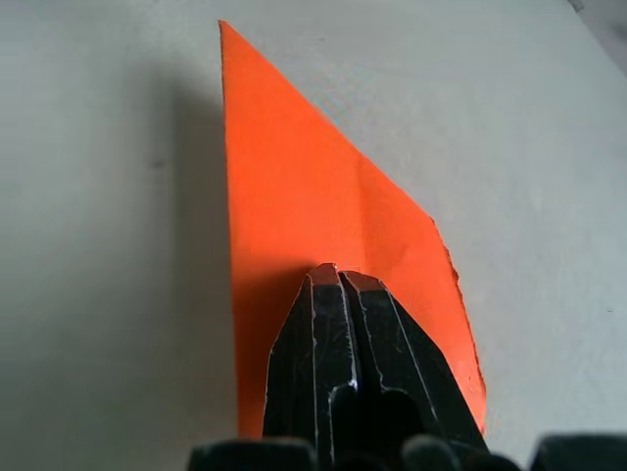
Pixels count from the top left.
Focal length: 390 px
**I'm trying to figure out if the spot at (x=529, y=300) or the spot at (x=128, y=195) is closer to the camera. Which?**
spot at (x=128, y=195)

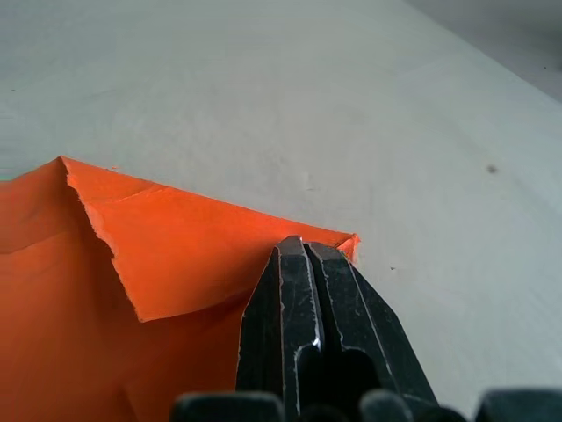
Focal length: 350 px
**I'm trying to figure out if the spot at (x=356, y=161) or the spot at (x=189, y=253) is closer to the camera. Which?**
spot at (x=189, y=253)

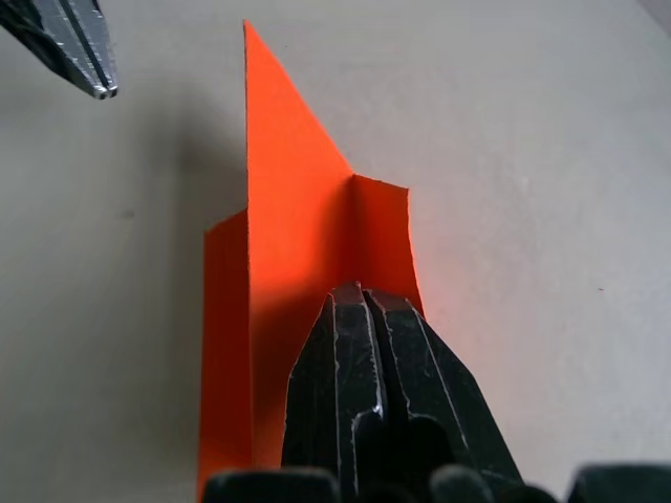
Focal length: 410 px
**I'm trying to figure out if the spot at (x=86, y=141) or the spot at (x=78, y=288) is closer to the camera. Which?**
spot at (x=78, y=288)

